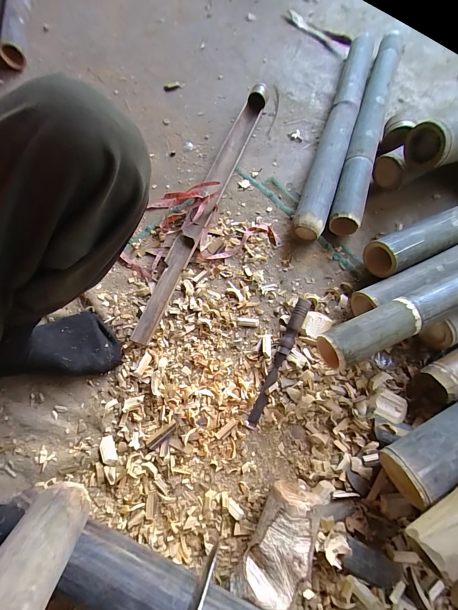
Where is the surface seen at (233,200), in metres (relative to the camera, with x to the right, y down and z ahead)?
(0.009, -0.232, 0.601)

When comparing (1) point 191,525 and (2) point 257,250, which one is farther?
(2) point 257,250

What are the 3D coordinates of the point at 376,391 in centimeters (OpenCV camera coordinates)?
(25.3, 14.9, 46.6)

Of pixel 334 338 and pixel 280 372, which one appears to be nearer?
pixel 334 338

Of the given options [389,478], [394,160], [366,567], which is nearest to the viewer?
[366,567]

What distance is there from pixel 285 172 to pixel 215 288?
0.328m

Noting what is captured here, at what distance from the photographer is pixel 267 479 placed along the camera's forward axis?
0.434 metres

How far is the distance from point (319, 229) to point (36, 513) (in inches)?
22.16

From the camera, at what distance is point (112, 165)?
0.653 ft

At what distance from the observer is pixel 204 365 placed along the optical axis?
48.5 cm

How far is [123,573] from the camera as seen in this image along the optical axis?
32.2 centimetres

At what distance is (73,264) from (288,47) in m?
0.933

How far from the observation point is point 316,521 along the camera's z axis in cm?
36.8

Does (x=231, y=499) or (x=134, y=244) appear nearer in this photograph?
(x=231, y=499)

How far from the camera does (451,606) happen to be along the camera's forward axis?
0.385m

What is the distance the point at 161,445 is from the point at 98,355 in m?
0.182

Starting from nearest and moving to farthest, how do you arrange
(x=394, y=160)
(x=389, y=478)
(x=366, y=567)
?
(x=366, y=567) → (x=389, y=478) → (x=394, y=160)

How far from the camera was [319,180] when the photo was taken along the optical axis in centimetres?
55.6

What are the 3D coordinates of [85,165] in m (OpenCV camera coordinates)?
(-0.106, -0.102, 0.199)

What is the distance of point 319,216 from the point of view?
1.738 feet

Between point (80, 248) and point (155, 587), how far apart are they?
38.9 centimetres

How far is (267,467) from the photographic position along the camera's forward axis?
44.1cm

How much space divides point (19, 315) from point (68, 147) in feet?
0.719
